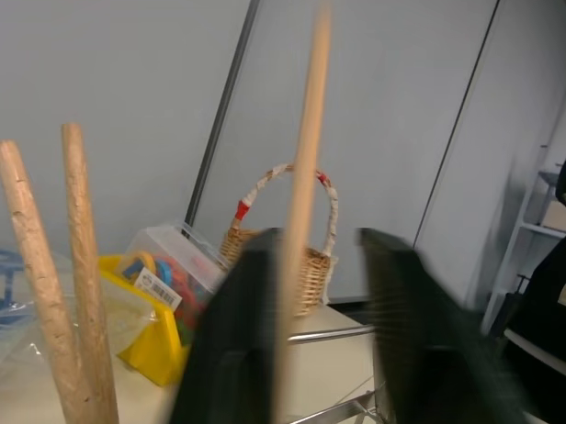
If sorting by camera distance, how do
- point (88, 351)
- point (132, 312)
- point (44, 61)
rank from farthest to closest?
point (44, 61), point (132, 312), point (88, 351)

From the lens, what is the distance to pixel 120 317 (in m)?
0.332

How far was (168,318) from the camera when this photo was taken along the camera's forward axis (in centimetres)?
32.8

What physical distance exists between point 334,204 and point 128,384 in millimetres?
445

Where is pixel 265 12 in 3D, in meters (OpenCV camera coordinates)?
(-0.045, -0.491, 0.894)

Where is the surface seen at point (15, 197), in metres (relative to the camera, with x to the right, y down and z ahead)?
(-0.073, -0.004, 0.099)

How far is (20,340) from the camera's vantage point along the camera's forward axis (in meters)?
0.246

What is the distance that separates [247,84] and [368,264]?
891 millimetres

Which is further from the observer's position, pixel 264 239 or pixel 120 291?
pixel 120 291

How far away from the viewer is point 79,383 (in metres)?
0.088

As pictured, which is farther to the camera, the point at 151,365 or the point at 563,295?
the point at 563,295

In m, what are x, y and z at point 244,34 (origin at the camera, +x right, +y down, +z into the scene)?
(-0.092, -0.423, 0.866)

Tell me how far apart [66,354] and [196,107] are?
2.589ft

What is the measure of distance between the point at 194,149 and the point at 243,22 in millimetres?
319

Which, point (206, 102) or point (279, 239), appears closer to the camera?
point (279, 239)

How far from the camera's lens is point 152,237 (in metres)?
0.364

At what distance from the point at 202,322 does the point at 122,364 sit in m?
0.339

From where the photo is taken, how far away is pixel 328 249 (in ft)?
2.204

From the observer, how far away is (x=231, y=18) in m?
0.827

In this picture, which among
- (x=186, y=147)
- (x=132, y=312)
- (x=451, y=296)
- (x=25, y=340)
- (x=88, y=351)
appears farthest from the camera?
(x=186, y=147)

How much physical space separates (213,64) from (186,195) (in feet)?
1.002

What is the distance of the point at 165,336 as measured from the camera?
324 mm

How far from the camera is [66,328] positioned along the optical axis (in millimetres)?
91
